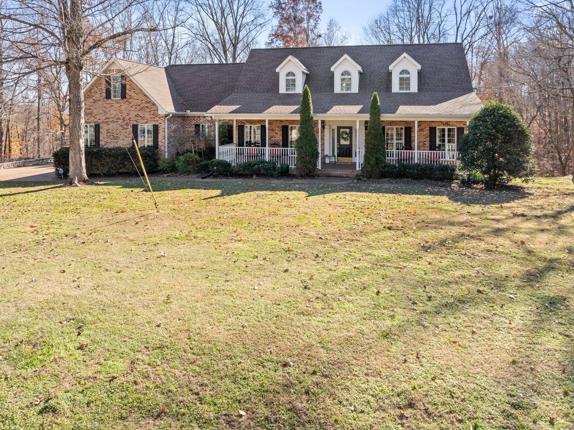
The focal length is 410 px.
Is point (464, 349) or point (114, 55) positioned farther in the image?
point (114, 55)

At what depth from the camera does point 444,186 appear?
16250 mm

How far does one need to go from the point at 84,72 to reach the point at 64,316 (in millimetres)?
14693

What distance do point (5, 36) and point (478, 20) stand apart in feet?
110

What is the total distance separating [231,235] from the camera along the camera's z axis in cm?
920

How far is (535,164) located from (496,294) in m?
13.1

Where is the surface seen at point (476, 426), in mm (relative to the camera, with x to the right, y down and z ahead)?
(1679, 1871, 3605)

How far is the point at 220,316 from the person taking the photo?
17.9 feet

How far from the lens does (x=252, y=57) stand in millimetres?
25828

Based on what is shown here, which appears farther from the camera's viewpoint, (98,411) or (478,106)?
(478,106)

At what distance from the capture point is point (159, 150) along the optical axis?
22.3 metres

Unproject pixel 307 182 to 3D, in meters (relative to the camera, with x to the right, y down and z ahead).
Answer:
(0.86, -1.40, 17.53)

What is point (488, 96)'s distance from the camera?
2675 centimetres

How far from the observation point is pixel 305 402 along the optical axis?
3.88 metres

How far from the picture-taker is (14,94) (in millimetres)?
24719

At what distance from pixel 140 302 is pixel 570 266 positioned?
7.25 metres

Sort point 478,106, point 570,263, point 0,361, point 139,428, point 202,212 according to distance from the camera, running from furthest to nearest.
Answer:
point 478,106
point 202,212
point 570,263
point 0,361
point 139,428

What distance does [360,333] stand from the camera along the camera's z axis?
5.04 meters

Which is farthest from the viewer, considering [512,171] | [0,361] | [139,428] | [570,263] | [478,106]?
[478,106]

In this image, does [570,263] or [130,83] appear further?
[130,83]

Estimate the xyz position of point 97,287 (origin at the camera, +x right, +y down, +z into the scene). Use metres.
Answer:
(-2.94, 1.13, 6.31)

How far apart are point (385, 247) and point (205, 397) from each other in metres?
5.30

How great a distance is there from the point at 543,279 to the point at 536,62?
17.3 metres
